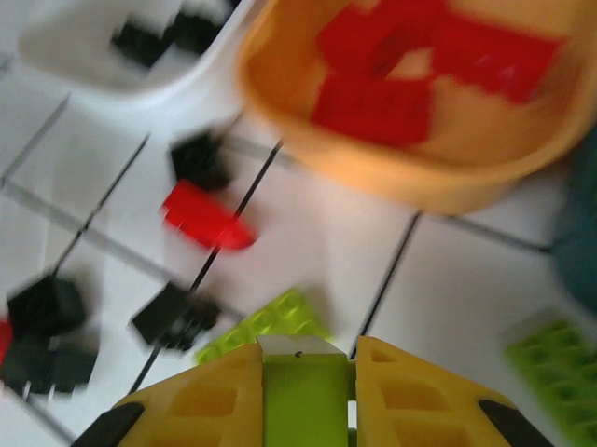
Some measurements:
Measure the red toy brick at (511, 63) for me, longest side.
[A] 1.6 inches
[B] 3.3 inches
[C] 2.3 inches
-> C
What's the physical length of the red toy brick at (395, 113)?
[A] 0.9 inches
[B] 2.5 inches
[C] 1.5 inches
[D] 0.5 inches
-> B
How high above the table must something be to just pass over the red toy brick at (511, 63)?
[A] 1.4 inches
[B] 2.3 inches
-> A
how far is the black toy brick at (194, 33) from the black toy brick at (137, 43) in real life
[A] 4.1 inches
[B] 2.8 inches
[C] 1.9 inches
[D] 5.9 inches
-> C
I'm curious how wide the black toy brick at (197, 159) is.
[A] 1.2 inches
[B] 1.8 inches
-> A
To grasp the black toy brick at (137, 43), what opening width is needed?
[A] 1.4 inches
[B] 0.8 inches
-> A
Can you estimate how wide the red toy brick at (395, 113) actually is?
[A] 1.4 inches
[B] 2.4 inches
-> A
